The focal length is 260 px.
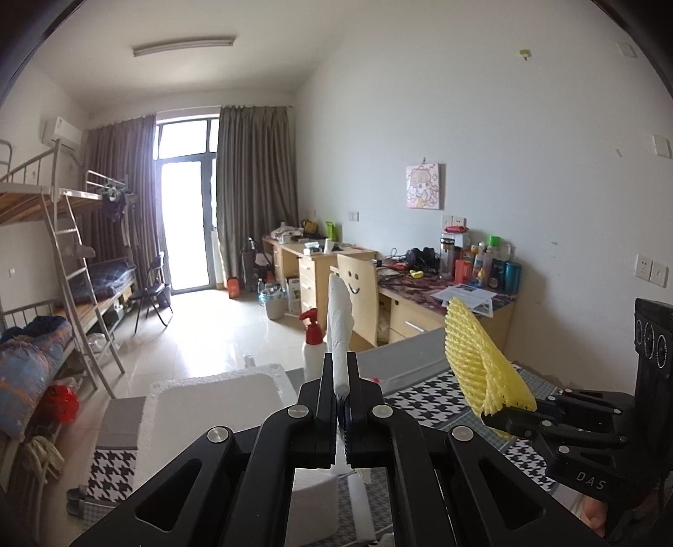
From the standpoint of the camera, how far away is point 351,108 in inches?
80.36

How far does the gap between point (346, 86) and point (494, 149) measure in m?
1.821

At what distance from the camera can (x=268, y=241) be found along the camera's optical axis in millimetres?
3136

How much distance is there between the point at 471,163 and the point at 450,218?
363mm

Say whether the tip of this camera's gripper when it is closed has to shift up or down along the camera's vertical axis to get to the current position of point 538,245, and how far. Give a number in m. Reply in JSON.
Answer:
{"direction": "up", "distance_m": 0.254}

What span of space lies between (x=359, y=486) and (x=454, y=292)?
3.168 ft

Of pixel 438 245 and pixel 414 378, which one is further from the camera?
pixel 438 245

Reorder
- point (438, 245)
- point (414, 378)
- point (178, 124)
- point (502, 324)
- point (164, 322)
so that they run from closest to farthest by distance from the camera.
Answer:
point (414, 378)
point (502, 324)
point (438, 245)
point (164, 322)
point (178, 124)

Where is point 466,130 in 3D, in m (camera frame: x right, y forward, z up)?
(0.718, 1.118, 0.915)

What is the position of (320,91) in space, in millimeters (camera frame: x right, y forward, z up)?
(-220, 2473, 2462)

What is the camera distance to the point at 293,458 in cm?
6.4

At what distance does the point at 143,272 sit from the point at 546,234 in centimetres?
407.4

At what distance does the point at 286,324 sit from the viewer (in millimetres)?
2520

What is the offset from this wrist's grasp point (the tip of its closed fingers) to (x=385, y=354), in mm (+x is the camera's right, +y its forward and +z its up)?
(117, 490, -117)

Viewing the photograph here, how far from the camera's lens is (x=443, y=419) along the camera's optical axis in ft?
1.296

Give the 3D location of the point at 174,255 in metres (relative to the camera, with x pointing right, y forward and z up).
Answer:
(-2.387, 3.197, 0.547)

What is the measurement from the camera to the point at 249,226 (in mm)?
3474

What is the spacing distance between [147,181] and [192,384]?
3722 millimetres

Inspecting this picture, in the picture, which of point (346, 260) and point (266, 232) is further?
point (266, 232)

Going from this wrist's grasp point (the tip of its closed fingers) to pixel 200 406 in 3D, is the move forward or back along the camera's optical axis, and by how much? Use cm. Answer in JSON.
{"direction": "forward", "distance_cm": 12.3}

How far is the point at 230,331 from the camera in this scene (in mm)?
2357

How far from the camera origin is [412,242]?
1734 mm

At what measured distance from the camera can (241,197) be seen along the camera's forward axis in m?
3.306

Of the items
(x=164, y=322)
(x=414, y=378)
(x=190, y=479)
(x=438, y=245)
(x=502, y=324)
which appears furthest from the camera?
(x=164, y=322)

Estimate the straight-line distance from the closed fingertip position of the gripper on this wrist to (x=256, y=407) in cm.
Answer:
20.4

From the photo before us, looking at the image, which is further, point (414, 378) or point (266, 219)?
point (266, 219)

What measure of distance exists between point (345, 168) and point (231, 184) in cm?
181.8
